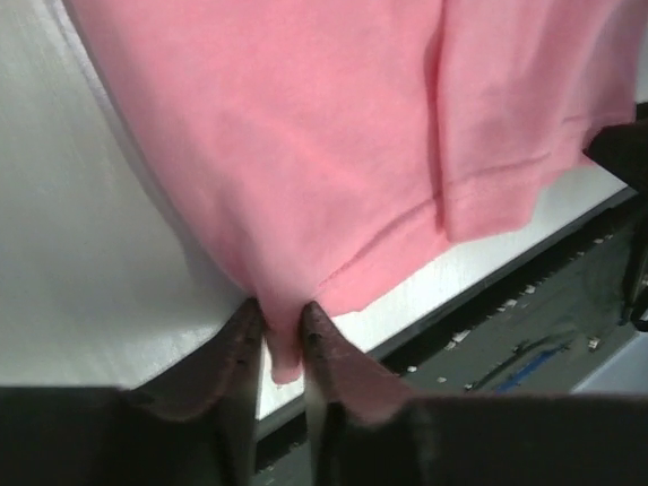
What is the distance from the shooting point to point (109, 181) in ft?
0.35

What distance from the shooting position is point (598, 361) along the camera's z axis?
34.1 centimetres

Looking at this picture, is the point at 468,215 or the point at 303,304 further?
the point at 468,215

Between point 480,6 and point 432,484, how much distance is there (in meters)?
0.15

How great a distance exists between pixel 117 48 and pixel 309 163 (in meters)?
0.06

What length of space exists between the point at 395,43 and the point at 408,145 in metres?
0.03

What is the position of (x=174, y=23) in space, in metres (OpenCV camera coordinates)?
(-0.032, -0.047, 0.101)

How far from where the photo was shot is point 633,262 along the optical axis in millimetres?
301

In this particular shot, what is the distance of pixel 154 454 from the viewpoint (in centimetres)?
4.2

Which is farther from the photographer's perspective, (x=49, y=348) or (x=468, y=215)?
(x=468, y=215)

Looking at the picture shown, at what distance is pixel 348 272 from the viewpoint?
0.510 ft

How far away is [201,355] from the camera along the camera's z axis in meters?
0.10

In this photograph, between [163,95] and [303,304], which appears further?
[303,304]

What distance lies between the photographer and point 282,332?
14.2cm

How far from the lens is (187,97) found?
0.354ft

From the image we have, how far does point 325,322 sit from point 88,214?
0.06 metres

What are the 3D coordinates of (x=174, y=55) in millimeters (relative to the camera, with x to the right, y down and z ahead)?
(-32, -41, 103)

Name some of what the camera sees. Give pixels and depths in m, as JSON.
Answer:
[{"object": "pink shirt", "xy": [313, 107], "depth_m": 0.129}]
